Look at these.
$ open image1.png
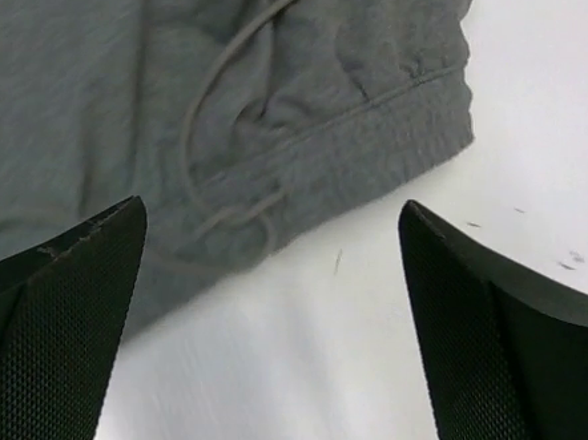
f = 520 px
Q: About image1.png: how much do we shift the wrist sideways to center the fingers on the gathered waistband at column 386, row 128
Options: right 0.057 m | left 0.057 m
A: right 0.057 m
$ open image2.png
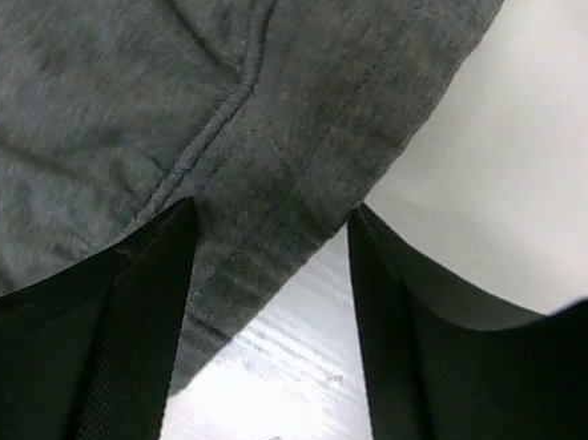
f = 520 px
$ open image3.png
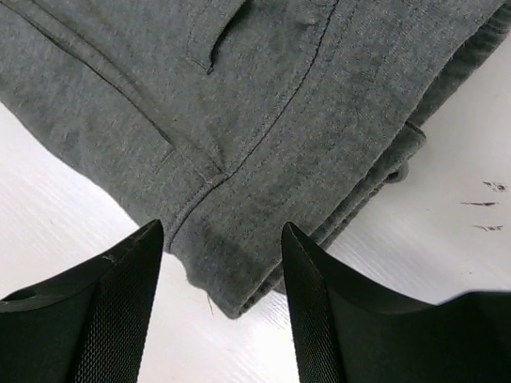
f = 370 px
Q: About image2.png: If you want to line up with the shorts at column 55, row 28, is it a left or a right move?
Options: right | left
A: left
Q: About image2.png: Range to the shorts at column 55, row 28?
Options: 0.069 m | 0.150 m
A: 0.150 m
